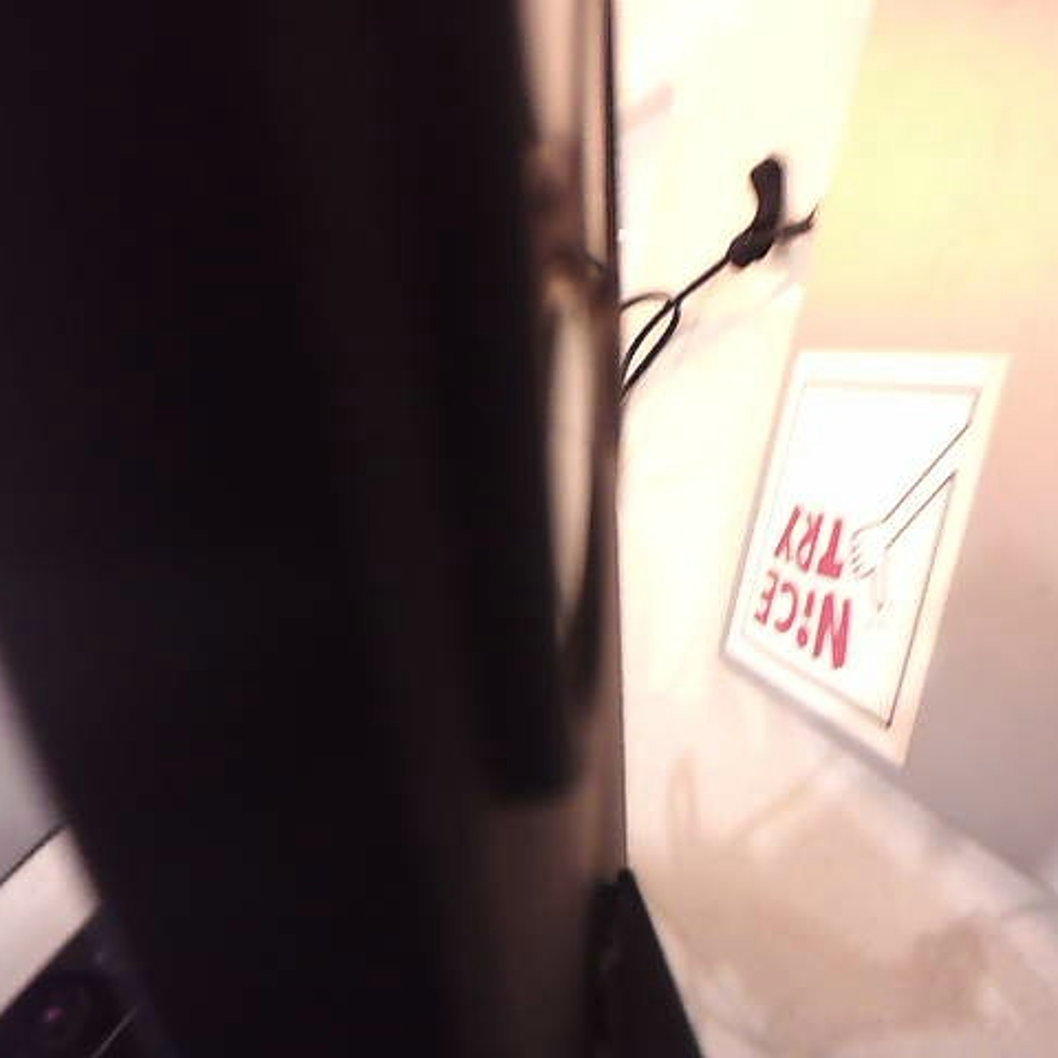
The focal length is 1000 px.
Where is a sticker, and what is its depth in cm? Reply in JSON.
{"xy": [880, 430], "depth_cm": 24.6}
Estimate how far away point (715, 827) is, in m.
0.329
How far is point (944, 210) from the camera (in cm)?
24.0
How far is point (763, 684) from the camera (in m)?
0.275
